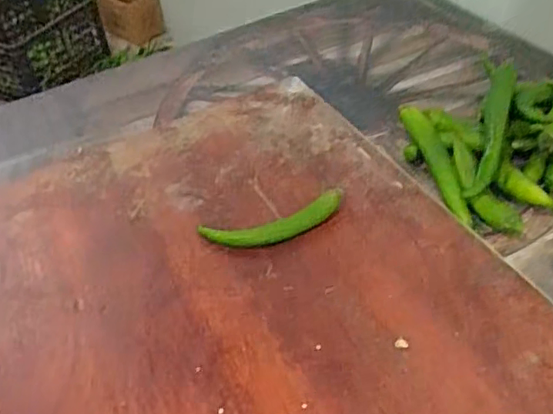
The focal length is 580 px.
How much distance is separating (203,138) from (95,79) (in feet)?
0.805

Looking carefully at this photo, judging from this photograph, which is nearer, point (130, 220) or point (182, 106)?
point (130, 220)

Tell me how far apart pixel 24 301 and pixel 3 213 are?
129 millimetres

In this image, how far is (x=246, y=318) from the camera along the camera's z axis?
463 mm

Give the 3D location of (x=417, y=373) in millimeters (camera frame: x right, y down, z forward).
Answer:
(100, 119, 412)

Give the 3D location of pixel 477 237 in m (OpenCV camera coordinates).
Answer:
(0.179, 0.027, 0.516)

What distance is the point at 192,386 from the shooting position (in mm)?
419

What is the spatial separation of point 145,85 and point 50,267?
33.6 cm

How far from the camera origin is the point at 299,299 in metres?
0.469

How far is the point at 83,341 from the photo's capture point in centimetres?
46.6

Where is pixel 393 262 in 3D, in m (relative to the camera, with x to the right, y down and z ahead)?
(0.100, 0.047, 0.492)

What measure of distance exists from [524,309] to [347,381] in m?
0.150

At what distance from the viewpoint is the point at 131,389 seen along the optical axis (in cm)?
42.7

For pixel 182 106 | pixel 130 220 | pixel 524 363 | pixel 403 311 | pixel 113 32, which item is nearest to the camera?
pixel 524 363

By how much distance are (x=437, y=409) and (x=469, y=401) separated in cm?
2.3

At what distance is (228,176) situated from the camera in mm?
599

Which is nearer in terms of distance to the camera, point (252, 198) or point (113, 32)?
point (252, 198)

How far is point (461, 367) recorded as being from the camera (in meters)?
0.412

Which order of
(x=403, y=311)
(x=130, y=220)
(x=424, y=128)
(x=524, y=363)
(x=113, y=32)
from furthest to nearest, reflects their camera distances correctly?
(x=113, y=32) → (x=424, y=128) → (x=130, y=220) → (x=403, y=311) → (x=524, y=363)

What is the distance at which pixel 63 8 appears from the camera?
2095mm

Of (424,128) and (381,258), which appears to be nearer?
(381,258)

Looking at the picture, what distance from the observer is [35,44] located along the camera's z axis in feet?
6.804

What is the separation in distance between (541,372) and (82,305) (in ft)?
1.172
